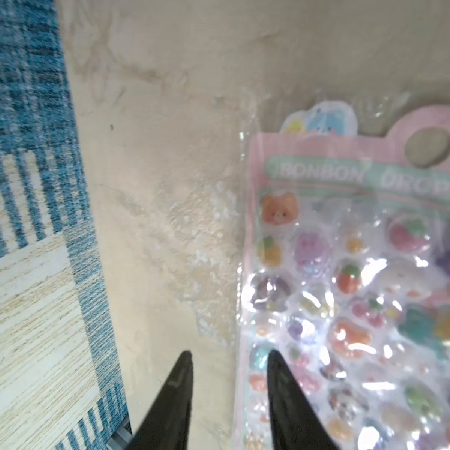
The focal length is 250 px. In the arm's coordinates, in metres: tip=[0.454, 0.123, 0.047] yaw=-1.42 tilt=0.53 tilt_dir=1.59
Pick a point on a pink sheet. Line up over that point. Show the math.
Pink sheet: at (389, 272)
Where the gripper would land: (262, 311)
Error right in the image ≈ 0.044 m
Error up in the image ≈ 0.037 m
Image right, in the arm's axes = (cos(yaw), sin(yaw)) = (cos(-1.42), sin(-1.42)) = (0.150, -0.989)
Image up, in the arm's axes = (-sin(yaw), cos(yaw)) = (0.989, 0.150)
Move = error right × image right + error up × image up = 0.044 × (0.150, -0.989) + 0.037 × (0.989, 0.150) = (0.043, -0.038) m
Goal = tip + move = (0.454, 0.123) + (0.043, -0.038) = (0.497, 0.085) m
Length of the move = √(0.043² + (-0.038)²) = 0.057 m
Lined up to begin with (within 0.02 m)? 0.057 ≥ 0.02, so no
